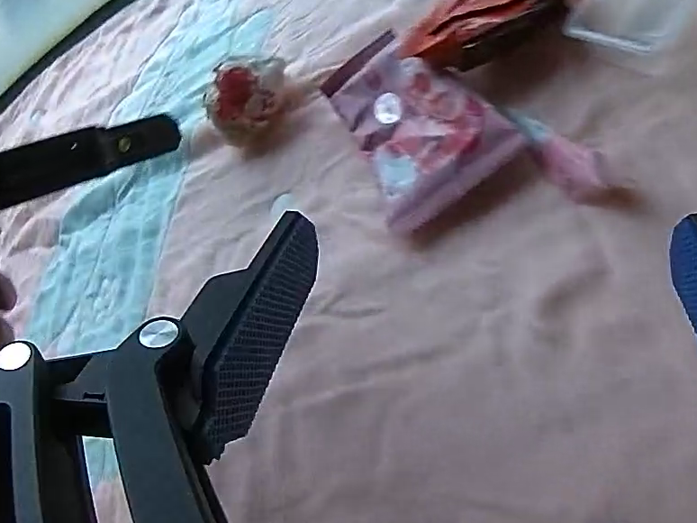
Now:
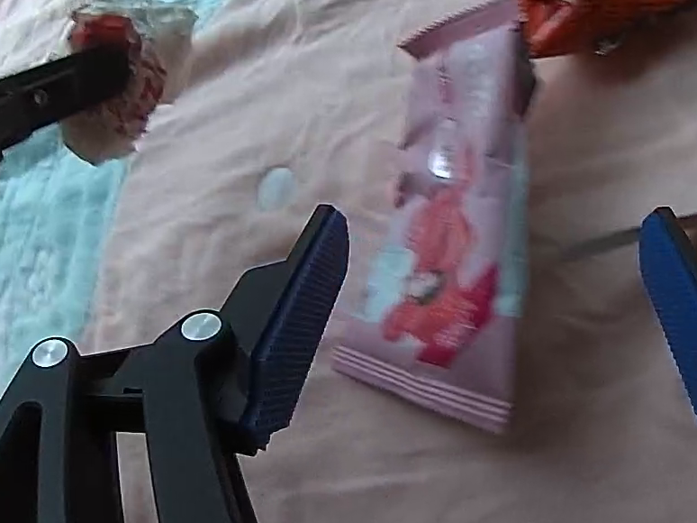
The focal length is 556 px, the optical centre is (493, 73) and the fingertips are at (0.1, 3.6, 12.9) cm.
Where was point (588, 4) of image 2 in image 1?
[449, 36]
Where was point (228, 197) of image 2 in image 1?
[248, 218]
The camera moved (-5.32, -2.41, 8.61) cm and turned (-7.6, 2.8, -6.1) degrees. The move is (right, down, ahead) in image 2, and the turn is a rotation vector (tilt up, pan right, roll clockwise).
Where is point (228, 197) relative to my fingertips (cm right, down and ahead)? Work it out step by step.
Match in image 1: (248, 218)
Lens distortion: significant, but it mostly cancels in the depth
With the camera's turn undone = (248, 218) rotated by (7.6, -2.8, 6.1) degrees = (211, 116)
Parallax in y = 116 - 197 = -81 px
Pixels from centre = 116 - 73 = 43 px
Depth = (focal length × move down - pixels from centre × move ahead) / parallax = (556 × (-2.41) - 43 × 8.61) / (-81) = (-1339.96 - 370.23) / (-81) = -1710.19 / (-81) = 21.1 cm
Right of the camera ≈ -11.2 cm
Down from the camera ≈ 5.2 cm
From the fingertips = (right, down, depth) - fingertips = (-11.2, 5.2, 21.1) - (0.1, 3.6, 12.9) = (-11.3, 1.6, 8.2) cm
Between the fingers? no
